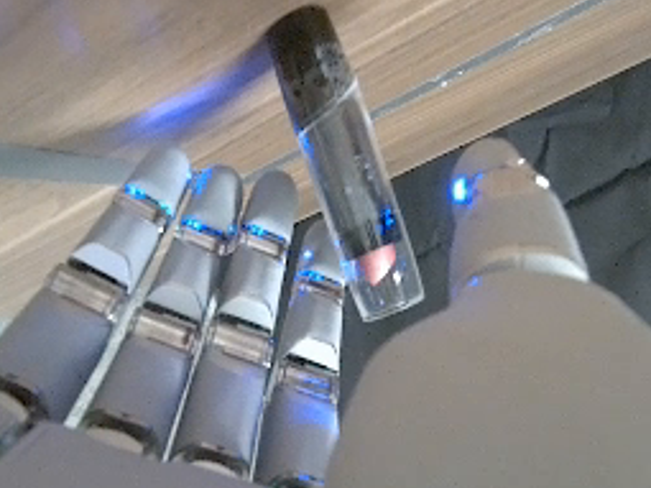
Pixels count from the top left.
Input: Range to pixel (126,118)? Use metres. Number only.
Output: 0.171
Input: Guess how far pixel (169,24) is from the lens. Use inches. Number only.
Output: 5.3
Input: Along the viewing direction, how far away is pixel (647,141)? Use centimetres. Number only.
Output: 55.8
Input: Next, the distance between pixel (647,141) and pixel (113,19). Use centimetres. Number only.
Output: 55.8
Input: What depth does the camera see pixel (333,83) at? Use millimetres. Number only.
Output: 148
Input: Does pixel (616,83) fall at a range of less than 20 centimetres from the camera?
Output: no
